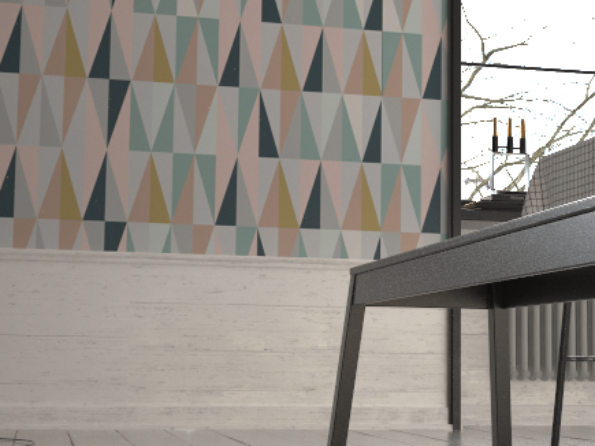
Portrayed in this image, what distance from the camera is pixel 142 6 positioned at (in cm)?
424

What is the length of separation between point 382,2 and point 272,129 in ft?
2.08

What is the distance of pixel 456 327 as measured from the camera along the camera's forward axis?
4310mm

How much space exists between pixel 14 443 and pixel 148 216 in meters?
1.09

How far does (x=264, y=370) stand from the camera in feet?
13.7

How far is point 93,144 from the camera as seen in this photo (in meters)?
4.15

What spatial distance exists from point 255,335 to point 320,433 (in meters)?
0.44

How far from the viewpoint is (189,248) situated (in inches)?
164

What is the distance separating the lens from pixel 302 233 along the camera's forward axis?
14.0 ft

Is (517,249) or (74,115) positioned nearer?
(517,249)

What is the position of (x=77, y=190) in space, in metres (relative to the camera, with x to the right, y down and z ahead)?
(-0.75, -0.11, 4.12)

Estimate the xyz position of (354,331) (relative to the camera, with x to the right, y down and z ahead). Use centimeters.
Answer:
(14, 26, 287)

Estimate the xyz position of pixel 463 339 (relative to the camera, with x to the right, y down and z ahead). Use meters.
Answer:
(0.64, 0.45, 4.65)

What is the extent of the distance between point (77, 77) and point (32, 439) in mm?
1311

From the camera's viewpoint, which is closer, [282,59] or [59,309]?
[59,309]

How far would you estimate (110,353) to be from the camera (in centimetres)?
408

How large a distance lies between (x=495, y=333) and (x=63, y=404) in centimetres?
170

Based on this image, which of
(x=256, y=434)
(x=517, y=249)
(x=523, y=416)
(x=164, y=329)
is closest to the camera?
(x=517, y=249)

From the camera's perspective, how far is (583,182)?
9.73ft

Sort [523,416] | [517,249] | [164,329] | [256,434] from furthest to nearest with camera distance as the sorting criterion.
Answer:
1. [523,416]
2. [164,329]
3. [256,434]
4. [517,249]

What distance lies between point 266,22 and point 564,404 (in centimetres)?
187

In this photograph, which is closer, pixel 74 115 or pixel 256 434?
pixel 256 434

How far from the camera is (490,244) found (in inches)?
78.9
